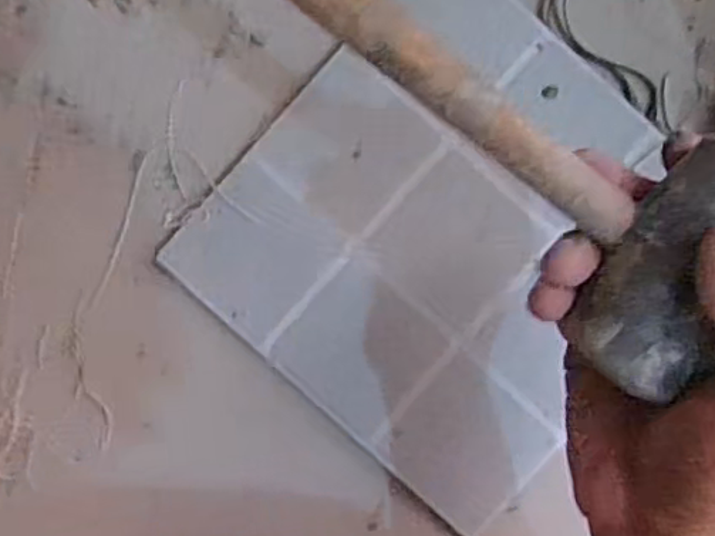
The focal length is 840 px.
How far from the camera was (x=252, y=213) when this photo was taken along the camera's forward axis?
1.636 ft

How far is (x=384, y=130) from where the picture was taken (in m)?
0.485

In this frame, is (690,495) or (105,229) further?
(105,229)

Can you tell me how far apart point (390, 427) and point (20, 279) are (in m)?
0.237

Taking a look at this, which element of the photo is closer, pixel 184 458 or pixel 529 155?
pixel 529 155

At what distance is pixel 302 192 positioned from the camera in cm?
49.5

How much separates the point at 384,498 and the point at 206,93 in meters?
0.262

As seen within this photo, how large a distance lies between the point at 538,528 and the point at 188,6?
367 millimetres

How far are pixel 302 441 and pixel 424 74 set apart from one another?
10.49 inches

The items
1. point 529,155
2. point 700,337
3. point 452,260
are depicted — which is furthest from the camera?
point 452,260

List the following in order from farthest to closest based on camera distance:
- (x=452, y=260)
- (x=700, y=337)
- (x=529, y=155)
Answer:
(x=452, y=260), (x=529, y=155), (x=700, y=337)

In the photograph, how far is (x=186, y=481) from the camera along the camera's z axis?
51.2cm

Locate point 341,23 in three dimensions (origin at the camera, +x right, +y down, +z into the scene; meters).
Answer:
(-0.005, -0.088, 0.309)

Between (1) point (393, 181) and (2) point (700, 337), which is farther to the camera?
(1) point (393, 181)

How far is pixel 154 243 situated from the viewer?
1.659 ft

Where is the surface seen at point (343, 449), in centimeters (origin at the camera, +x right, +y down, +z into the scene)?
(-0.8, 10.9, 49.6)

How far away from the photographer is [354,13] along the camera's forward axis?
30.6 cm

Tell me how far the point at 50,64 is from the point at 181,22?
82 millimetres

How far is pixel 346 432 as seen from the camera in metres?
0.494

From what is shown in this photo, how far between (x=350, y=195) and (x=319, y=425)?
0.137 meters

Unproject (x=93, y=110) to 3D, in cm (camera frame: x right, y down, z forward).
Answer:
(-15.5, -9.2, 51.7)

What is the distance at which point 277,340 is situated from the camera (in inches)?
19.52

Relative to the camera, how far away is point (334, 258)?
1.610 ft
